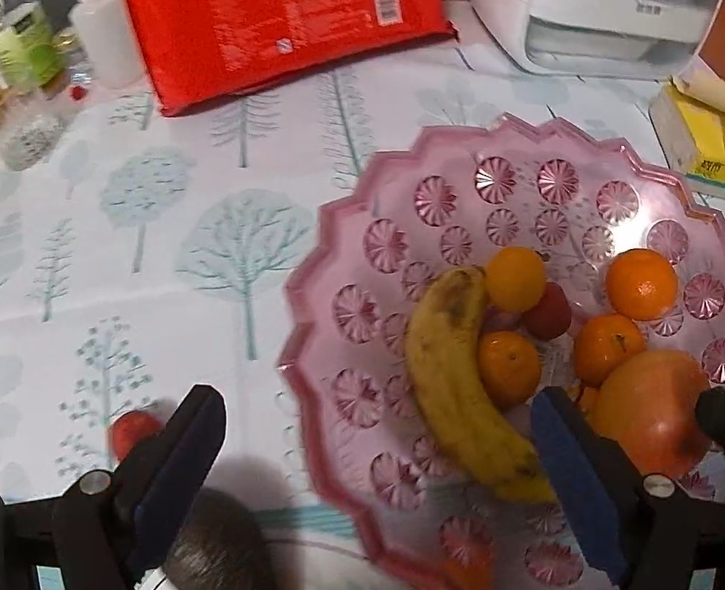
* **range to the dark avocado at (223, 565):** 16.3 cm
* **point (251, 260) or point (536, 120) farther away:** point (536, 120)
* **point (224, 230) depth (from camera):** 30.1 cm
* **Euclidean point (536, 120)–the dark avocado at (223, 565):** 39.0 cm
